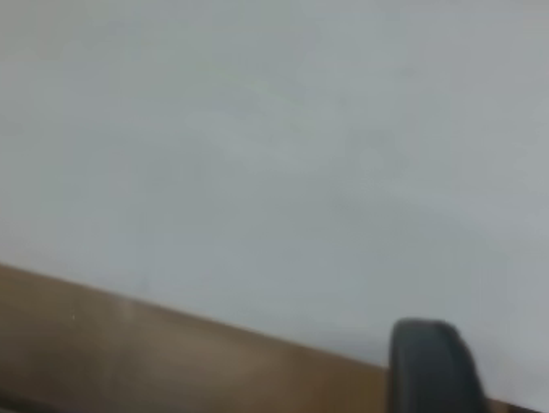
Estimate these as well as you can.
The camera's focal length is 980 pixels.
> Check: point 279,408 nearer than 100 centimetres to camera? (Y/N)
N
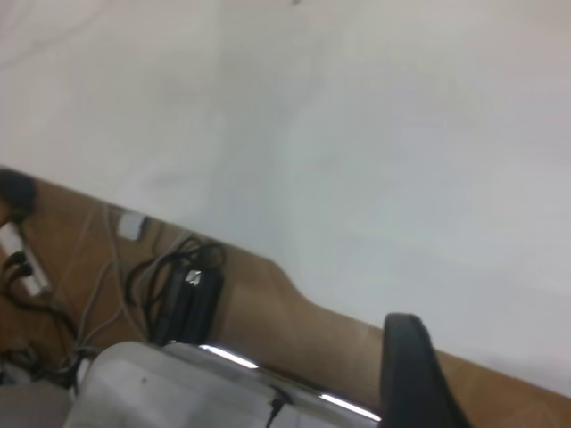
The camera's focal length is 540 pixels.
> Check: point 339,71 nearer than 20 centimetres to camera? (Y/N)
N
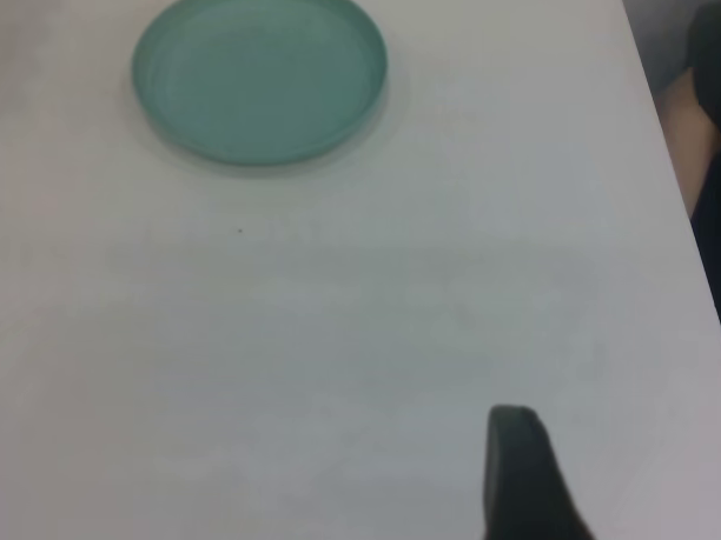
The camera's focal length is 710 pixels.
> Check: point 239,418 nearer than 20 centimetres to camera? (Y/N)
N
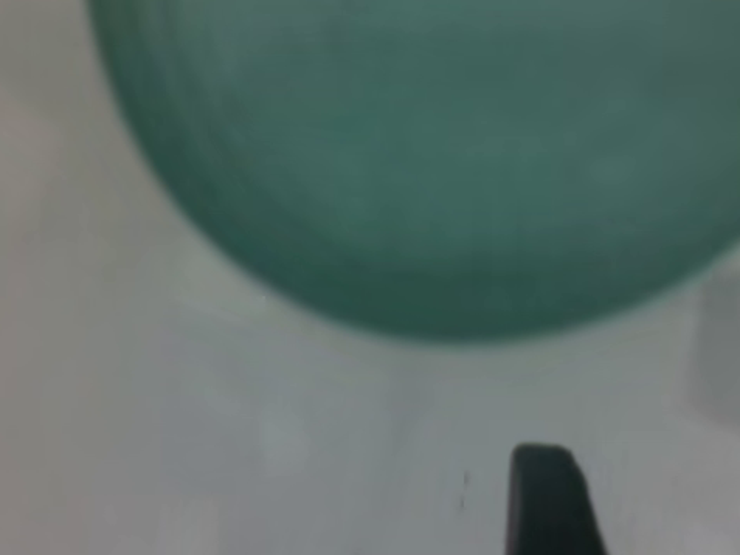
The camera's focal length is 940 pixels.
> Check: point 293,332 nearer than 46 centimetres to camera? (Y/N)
Y
